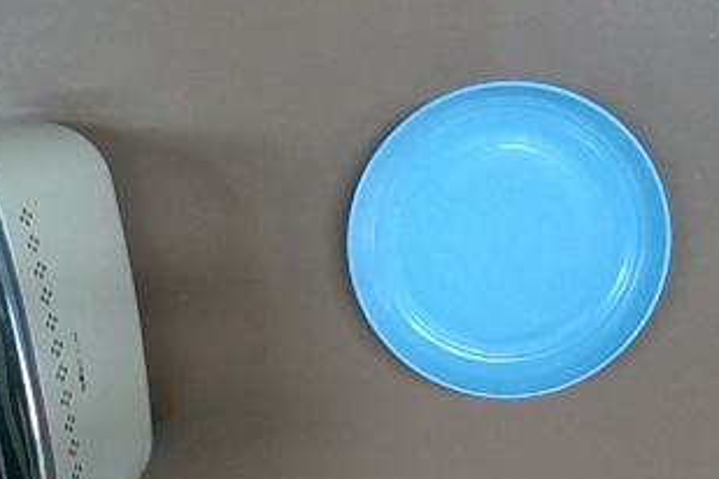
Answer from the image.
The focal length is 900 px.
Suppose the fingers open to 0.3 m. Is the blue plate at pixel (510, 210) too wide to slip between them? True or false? False
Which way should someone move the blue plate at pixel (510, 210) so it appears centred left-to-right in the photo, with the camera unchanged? left
